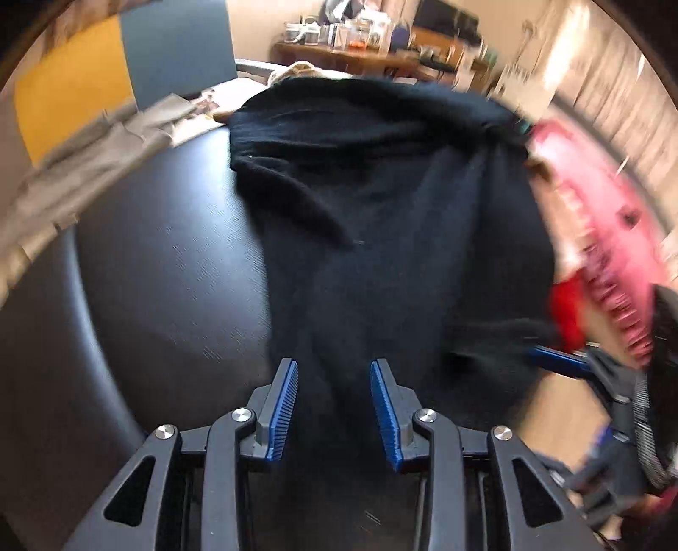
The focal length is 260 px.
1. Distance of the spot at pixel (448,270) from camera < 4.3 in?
No
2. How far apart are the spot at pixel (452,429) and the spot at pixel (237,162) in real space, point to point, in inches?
Around 11.0 in
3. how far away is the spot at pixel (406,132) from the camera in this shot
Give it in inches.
Around 10.2 in
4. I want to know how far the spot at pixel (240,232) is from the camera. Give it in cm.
Around 20.0 cm
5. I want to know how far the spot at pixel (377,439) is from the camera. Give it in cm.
Around 13.5 cm
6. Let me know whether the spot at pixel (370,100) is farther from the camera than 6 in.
Yes
